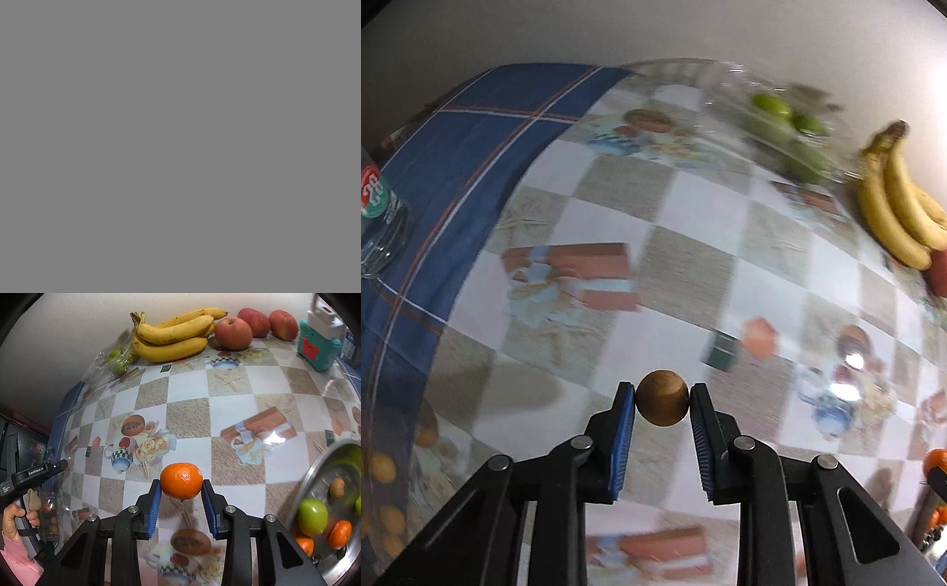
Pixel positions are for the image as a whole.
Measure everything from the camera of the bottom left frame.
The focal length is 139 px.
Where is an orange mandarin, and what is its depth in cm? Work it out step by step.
Pixel: (181, 479)
Edges: (160, 481), (203, 481)
Span in the image = 203 - 160 = 43 px
Physical span: about 3.7 cm
Depth = focal length * physical span / span in the image = 139 * 3.7 / 43 = 12.0 cm
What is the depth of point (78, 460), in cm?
27.4
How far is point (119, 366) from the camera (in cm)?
27.1
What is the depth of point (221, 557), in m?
0.125
